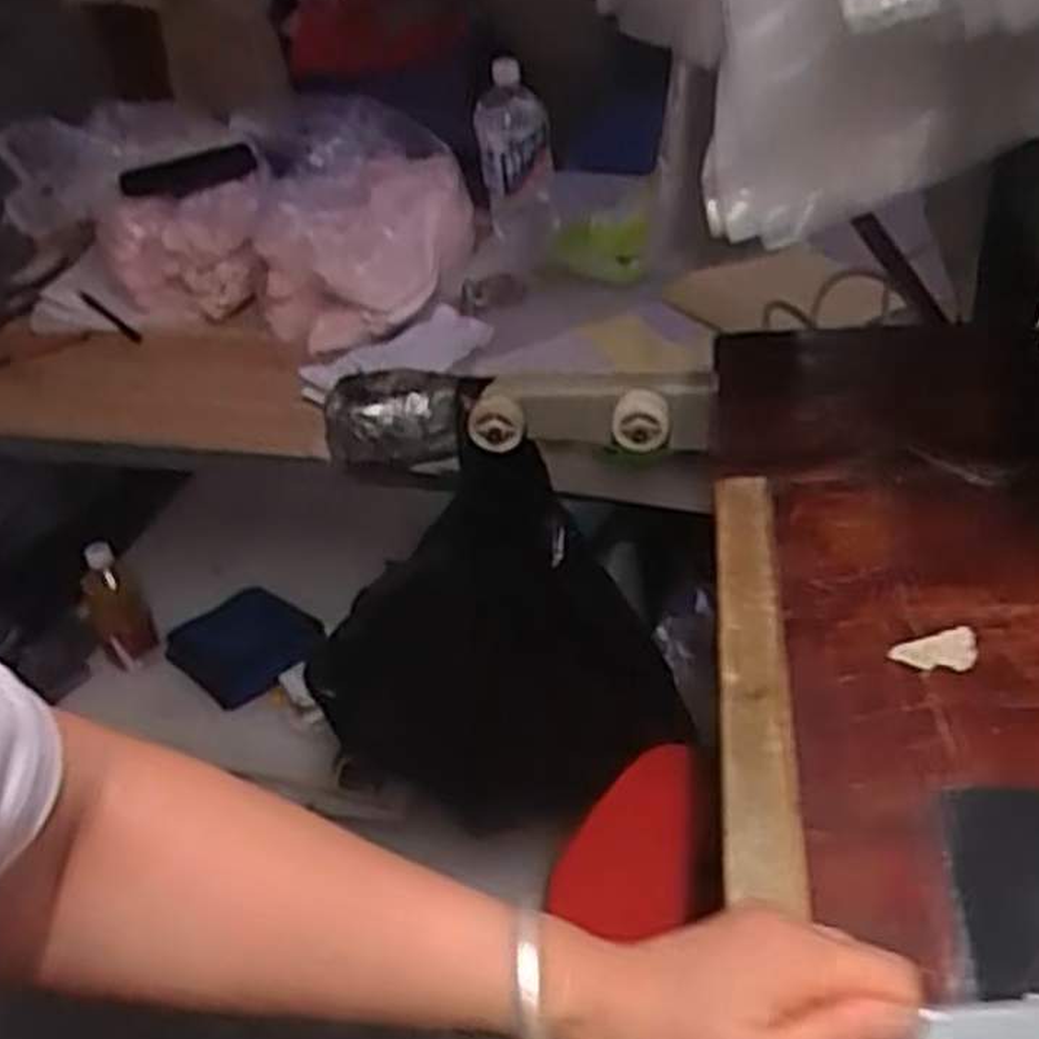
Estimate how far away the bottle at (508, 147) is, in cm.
131.7
